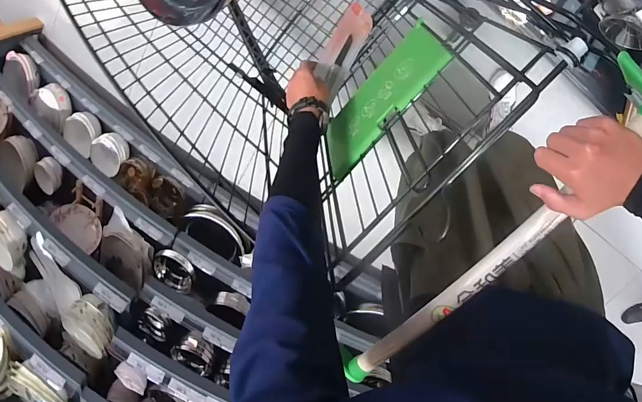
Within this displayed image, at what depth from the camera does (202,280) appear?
1.228 m

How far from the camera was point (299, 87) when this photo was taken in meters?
0.621

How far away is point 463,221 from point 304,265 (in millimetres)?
417

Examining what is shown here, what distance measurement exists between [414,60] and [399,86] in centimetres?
4.8

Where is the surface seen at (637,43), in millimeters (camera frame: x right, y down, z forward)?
(789, -411, 666)

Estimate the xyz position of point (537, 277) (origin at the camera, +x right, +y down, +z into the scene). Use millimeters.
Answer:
(319, 123, 500)

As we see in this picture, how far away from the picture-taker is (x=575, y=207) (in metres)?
0.296

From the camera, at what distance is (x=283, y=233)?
41.2 centimetres

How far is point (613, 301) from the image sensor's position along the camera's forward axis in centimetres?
162.3

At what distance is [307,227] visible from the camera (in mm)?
443

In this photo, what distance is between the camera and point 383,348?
466 mm

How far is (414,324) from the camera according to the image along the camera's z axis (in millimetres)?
437

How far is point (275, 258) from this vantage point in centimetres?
38.8

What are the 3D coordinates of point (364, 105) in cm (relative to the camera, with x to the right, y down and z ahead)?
(7.0, -15.9, 62.1)

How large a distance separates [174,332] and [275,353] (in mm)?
873
